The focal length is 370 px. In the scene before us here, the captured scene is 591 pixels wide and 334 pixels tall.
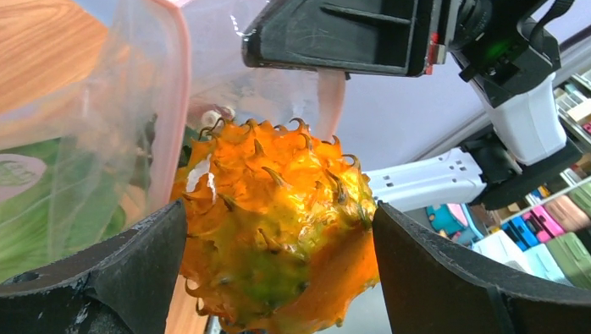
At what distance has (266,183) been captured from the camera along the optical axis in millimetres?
138

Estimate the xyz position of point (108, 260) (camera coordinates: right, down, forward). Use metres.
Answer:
(-0.044, 0.022, 0.084)

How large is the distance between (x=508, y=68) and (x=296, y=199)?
22.8 centimetres

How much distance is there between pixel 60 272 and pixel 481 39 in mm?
292

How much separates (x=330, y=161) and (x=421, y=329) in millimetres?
74

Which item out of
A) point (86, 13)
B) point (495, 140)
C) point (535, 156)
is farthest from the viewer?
point (86, 13)

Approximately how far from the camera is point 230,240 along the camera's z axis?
0.135m

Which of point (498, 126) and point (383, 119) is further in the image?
point (383, 119)

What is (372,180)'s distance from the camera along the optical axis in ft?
1.464

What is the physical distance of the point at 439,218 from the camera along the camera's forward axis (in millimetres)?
3740

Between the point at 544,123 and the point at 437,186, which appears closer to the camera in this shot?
the point at 544,123

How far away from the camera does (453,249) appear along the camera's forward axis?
0.098 metres

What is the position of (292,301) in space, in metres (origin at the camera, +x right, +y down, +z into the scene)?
(-0.001, 0.049, 0.134)

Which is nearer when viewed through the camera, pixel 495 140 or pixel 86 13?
pixel 495 140

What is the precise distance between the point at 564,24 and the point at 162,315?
0.764 m

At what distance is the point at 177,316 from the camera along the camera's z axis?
37.1cm

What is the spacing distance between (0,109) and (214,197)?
0.353 meters

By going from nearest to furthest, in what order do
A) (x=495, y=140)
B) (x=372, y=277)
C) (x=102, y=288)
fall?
1. (x=102, y=288)
2. (x=372, y=277)
3. (x=495, y=140)

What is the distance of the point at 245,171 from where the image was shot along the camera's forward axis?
5.74 inches

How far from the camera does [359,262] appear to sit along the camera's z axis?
0.149 meters

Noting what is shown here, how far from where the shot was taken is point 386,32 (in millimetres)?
171

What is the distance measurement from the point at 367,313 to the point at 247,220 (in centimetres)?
54.6

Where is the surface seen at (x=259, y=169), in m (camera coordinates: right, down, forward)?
(-0.015, 0.001, 0.146)
